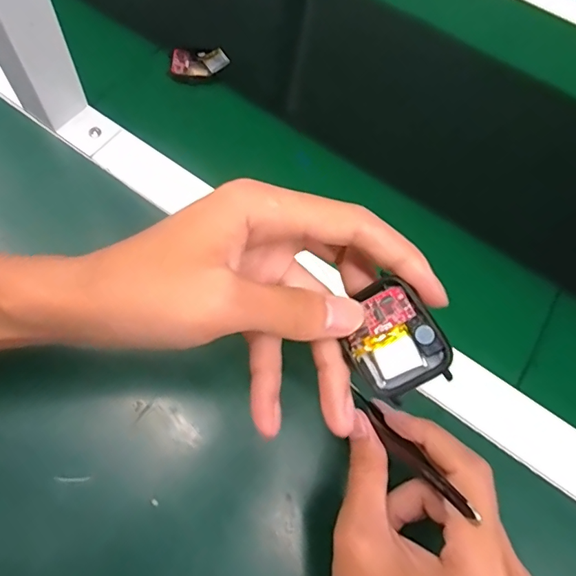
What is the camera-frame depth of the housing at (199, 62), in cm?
43.0
